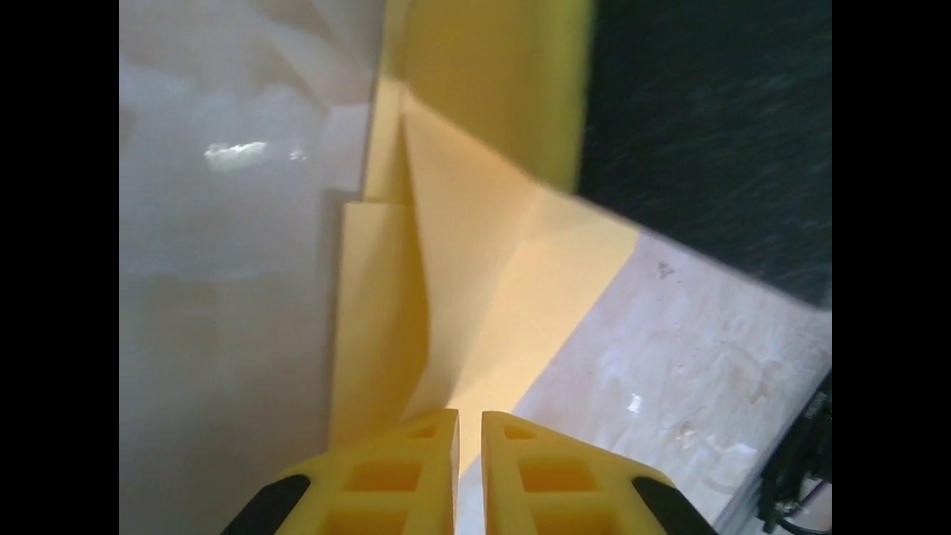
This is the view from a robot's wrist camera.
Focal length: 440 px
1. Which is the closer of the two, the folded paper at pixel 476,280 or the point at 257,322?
The point at 257,322.
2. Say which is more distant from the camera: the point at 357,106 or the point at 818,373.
The point at 818,373.
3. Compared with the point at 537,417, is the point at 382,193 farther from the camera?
No.
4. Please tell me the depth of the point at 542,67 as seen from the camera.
~1.8 inches.
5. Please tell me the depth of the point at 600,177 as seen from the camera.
~1.7 inches.
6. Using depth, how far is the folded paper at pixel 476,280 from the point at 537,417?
~2.1 inches.
